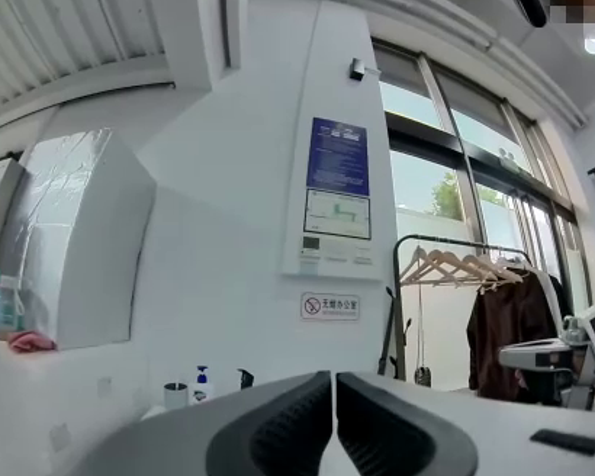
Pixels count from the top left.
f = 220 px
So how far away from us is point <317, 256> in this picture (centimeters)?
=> 88.4 cm
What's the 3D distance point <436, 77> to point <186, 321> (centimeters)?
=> 348.5 cm
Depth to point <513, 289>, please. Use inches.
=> 31.1 in
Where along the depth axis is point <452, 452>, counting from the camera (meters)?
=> 0.032 m
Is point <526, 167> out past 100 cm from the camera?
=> Yes
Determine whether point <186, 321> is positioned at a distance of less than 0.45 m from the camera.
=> No
